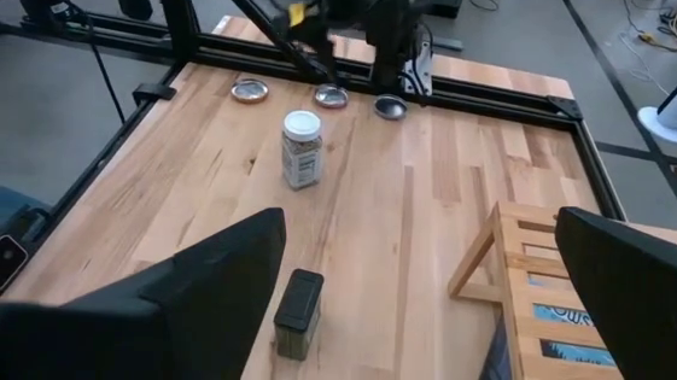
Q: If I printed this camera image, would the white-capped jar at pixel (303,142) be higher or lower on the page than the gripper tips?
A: higher
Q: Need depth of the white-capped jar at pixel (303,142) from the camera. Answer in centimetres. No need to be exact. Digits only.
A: 49
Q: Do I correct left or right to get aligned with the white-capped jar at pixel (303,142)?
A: left
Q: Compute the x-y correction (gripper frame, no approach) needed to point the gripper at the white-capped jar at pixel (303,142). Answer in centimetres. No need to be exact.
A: left 11; down 9
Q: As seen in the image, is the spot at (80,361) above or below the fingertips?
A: below
